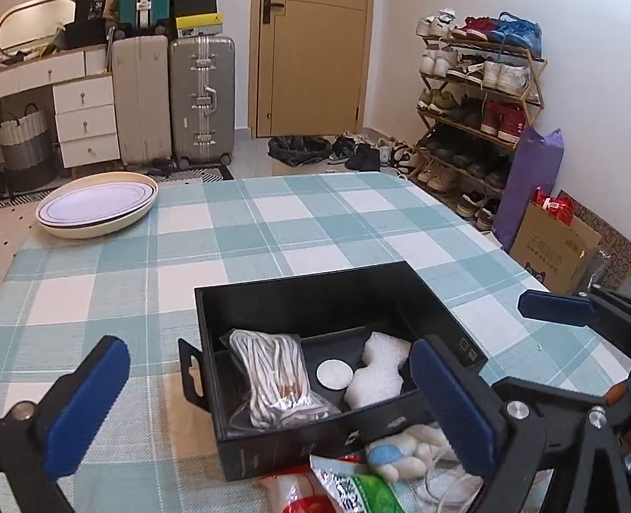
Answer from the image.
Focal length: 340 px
Question: Estimate how far the white disc at pixel [334, 373] lies from the black box at pixel [383, 282] in the physical scene. Answer in mm.
Answer: roughly 87 mm

Question: Estimate how far the surface at [164, 23] lies from the surface at [126, 58] in the physical scene. Answer in mm.
Answer: roughly 280 mm

Question: Estimate how far the surface at [271, 217] lies from the surface at [537, 194] in the physical scene. Answer in mm.
Answer: roughly 1171 mm

